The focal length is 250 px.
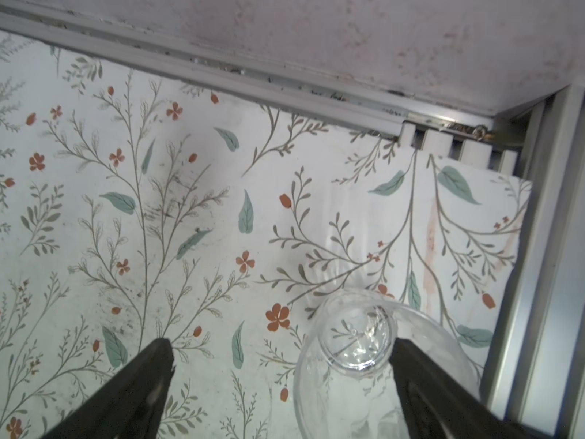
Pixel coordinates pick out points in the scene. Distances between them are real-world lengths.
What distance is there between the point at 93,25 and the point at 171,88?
0.17 m

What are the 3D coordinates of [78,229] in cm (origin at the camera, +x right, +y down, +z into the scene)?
(-18.4, 0.8, 20.5)

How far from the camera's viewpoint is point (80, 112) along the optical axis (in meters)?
0.21

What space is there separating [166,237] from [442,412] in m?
0.20

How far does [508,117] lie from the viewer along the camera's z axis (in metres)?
0.21

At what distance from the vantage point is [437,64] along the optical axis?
19.0 centimetres

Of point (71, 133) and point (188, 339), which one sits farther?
point (71, 133)

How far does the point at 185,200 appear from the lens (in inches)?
7.80

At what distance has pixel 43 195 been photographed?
0.687ft

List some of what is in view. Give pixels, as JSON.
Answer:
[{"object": "clear glass", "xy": [356, 342]}]

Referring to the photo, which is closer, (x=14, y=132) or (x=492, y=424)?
(x=492, y=424)

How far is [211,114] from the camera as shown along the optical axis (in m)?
0.20

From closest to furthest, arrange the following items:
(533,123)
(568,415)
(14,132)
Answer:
(568,415)
(533,123)
(14,132)

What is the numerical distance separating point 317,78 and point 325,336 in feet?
0.65

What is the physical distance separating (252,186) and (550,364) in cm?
23.1

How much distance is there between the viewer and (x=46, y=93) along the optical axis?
0.705 feet

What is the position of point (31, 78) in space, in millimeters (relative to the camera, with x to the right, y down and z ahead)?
(-245, -124, 218)

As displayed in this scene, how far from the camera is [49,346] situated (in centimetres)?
20.0
